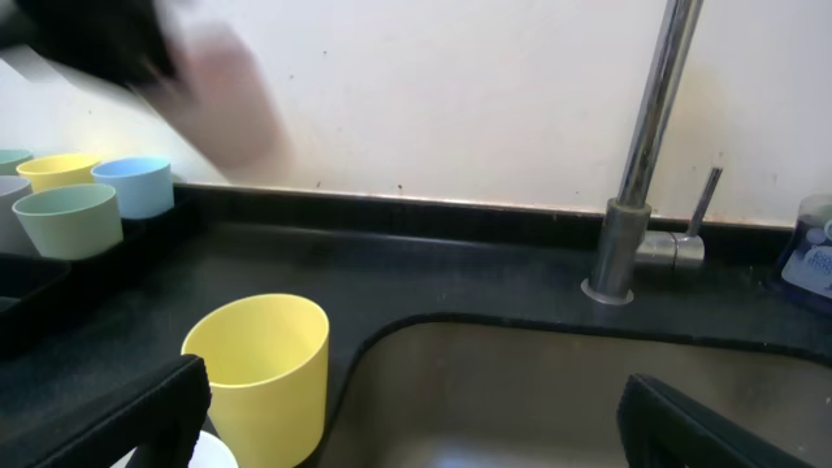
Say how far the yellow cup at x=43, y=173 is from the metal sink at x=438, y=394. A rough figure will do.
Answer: Approx. 18 inches
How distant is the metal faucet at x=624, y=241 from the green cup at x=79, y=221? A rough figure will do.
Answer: Approx. 18 inches
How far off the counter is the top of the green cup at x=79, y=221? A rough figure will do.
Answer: Approx. 3 inches
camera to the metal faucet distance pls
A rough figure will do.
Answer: Approx. 14 inches
